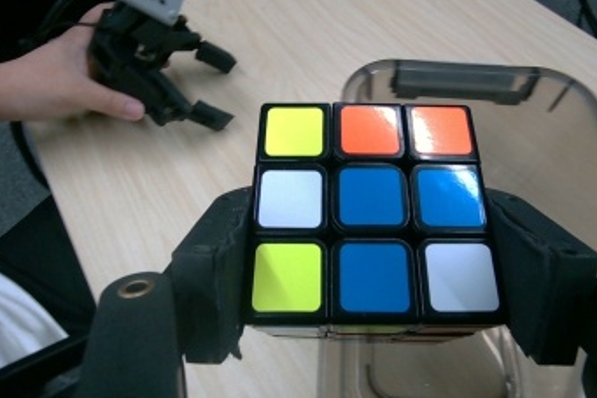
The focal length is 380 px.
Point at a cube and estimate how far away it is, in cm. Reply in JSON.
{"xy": [373, 209], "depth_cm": 8.9}
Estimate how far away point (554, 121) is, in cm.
26.3
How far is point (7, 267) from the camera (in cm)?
37.6
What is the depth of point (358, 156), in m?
0.095
